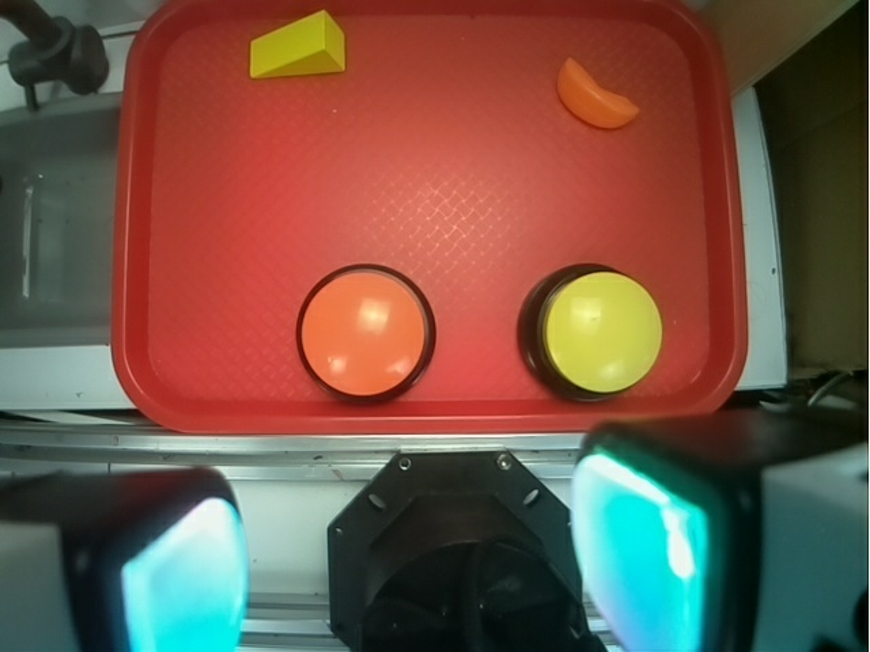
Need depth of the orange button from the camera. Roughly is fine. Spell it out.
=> twenty-five centimetres
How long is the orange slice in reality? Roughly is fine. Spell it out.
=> six centimetres
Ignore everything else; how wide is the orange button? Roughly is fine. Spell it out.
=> eight centimetres
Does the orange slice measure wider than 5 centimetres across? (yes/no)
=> no
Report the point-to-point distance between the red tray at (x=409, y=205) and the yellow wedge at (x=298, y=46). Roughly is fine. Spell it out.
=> thirteen centimetres
